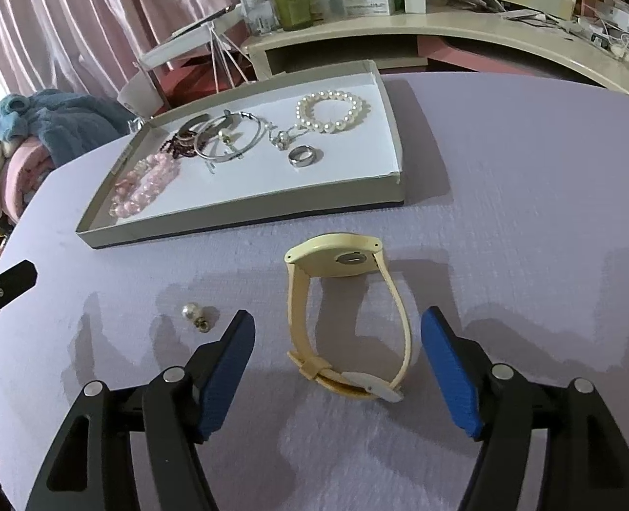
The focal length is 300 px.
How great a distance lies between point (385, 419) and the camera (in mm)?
119

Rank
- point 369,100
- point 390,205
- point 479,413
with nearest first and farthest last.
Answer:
point 479,413
point 390,205
point 369,100

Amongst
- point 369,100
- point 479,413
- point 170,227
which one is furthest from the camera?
point 369,100

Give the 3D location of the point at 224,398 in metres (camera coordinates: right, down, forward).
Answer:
(-0.028, 0.044, 0.083)

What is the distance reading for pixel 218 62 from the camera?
0.530m

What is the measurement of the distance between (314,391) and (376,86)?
27.8 centimetres

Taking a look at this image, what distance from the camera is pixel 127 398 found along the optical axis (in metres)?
0.072

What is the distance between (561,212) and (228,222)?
0.746ft

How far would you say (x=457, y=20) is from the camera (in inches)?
17.09

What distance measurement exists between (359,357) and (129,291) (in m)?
0.178

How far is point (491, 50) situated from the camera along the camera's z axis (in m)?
0.421

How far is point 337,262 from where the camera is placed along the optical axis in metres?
0.143

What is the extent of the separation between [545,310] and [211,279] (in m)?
0.198

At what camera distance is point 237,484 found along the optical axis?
114 millimetres

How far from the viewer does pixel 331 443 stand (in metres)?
0.119

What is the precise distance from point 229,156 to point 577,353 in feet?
0.969

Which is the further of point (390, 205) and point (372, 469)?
point (390, 205)

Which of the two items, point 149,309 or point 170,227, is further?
point 170,227

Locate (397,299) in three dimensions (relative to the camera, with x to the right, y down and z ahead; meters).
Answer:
(0.037, 0.020, 0.129)

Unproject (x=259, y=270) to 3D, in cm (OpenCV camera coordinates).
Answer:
(-3.4, 0.9, 18.2)

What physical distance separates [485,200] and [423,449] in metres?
0.150

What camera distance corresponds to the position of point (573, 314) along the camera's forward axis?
0.114 m
